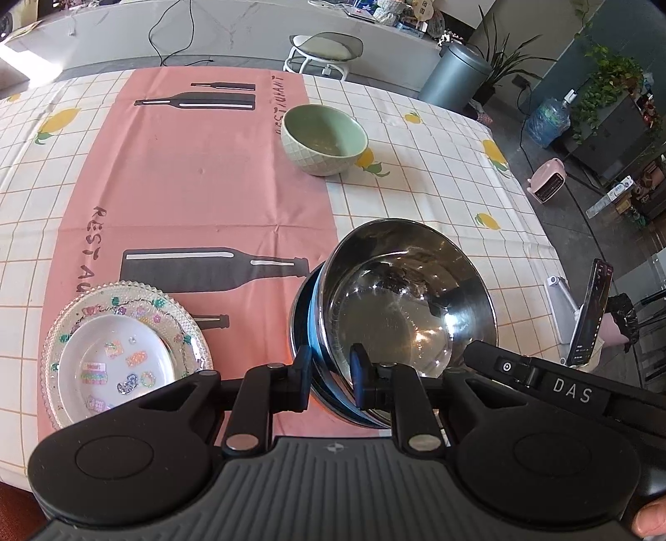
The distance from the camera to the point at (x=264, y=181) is 30.9 centimeters.
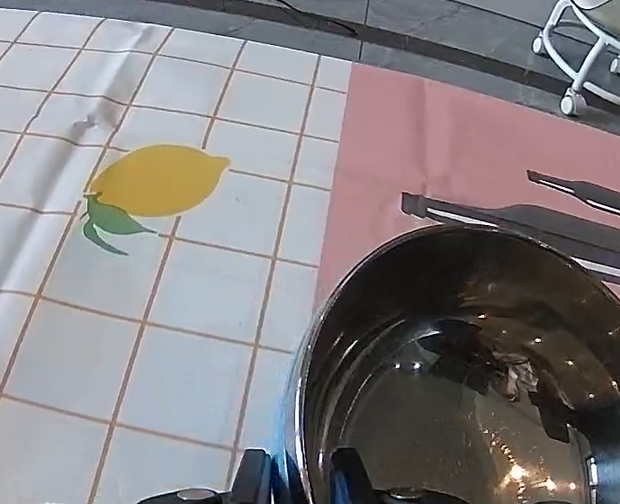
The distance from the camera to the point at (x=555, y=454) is 18.5 centimeters.
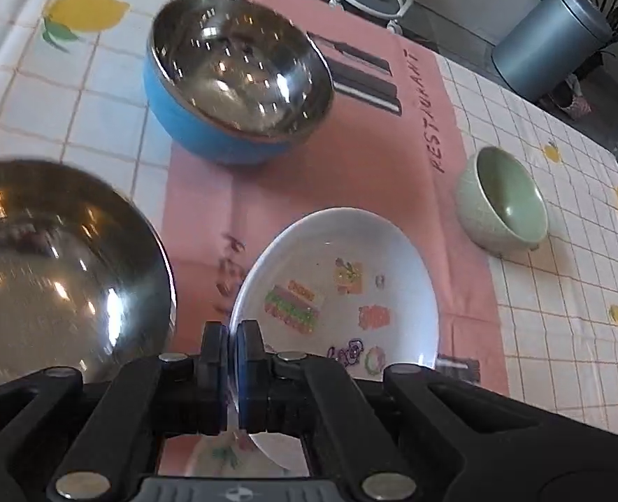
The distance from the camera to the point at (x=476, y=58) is 152.5 centimeters.
